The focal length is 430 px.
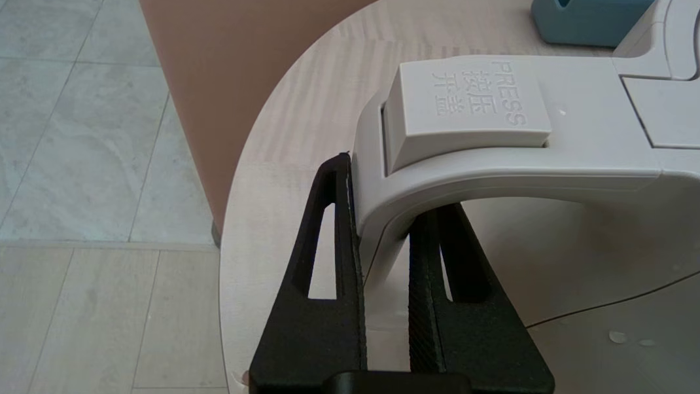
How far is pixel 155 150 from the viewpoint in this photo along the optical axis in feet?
3.89

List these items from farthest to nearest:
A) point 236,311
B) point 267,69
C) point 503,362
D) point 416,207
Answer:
point 267,69
point 236,311
point 416,207
point 503,362

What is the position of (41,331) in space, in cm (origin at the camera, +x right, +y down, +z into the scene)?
(-67.9, 29.6, 91.6)

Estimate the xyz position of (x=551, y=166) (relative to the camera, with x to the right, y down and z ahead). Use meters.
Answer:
(0.040, -0.006, 0.084)

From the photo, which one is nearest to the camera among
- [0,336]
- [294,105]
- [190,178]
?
[294,105]

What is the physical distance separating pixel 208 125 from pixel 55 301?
2.073 ft

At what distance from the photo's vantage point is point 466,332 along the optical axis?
7.9 cm

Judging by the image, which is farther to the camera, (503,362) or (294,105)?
(294,105)

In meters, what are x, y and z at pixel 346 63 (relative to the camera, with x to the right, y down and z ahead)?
(-0.003, -0.110, 0.347)

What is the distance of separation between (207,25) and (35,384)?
84.7cm

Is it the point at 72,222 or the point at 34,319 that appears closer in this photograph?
the point at 34,319

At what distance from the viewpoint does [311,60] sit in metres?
0.34

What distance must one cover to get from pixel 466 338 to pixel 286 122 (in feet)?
0.82

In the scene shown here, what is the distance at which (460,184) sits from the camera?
8.7cm

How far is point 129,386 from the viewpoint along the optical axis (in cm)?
88.5

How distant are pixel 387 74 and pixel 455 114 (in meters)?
0.27

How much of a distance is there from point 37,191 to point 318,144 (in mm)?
1110

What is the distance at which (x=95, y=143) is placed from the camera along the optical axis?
117.0 cm

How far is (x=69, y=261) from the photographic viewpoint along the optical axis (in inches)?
39.32

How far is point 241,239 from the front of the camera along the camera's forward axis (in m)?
0.25

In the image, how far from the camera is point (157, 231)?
1065mm

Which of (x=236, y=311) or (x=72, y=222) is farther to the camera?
(x=72, y=222)

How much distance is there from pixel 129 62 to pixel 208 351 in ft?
3.14
